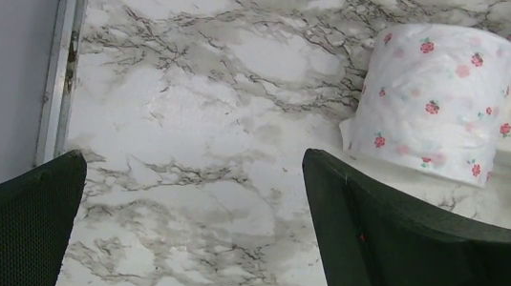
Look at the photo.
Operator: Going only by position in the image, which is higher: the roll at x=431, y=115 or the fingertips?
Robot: the roll at x=431, y=115
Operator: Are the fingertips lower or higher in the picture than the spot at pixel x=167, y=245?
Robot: higher
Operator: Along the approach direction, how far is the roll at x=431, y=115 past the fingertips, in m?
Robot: 0.093 metres
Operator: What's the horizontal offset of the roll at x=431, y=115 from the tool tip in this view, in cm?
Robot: 17.2 centimetres right
